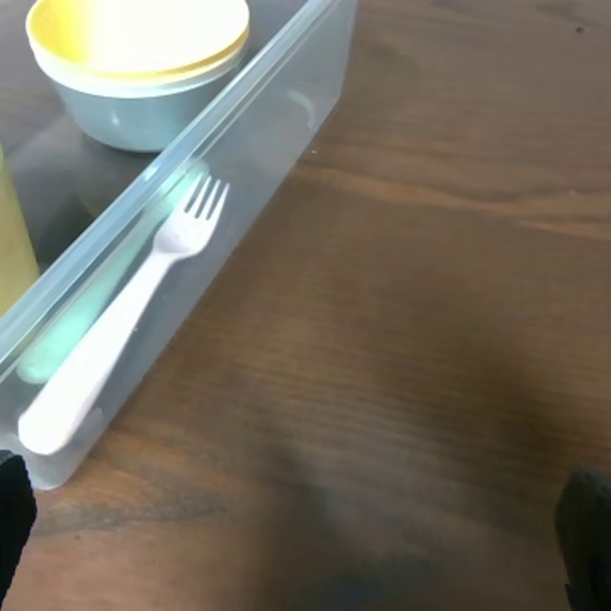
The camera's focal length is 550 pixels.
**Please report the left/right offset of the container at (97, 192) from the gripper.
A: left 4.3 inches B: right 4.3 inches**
A: left 4.3 inches

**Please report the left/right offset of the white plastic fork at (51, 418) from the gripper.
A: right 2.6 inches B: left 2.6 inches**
B: left 2.6 inches

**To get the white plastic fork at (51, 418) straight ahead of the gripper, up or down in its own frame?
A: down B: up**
A: down

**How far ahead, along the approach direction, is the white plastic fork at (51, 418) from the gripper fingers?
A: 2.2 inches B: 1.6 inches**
A: 2.2 inches

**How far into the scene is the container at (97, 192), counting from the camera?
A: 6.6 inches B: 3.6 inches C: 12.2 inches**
C: 12.2 inches

